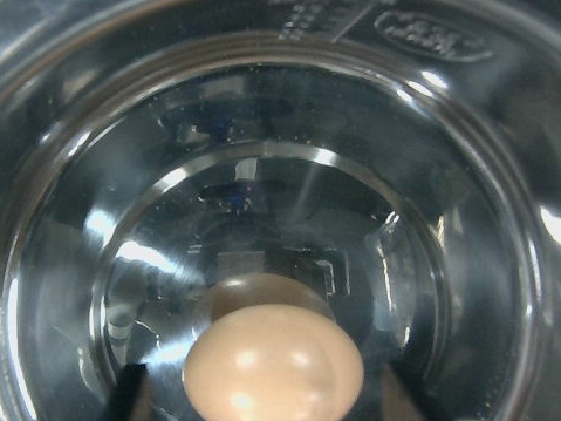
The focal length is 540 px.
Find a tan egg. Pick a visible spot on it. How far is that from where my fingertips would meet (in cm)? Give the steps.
Where the fingertips would meet: pixel (264, 389), depth: about 16.0 cm
Tan egg: pixel (274, 374), depth: about 15.2 cm
Ahead = object depth - fingertip depth = 15.2 - 16.0 = -0.8 cm
Right of the fingertips: about 0.2 cm
Down from the fingertips: about -0.7 cm
Straight-line distance = sqrt(ahead^2 + right^2 + down^2) = sqrt((-0.8)^2 + 0.2^2 + (-0.7)^2) = 1.1 cm
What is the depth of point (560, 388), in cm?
18.7
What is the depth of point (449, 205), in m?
0.191
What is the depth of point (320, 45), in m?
0.160
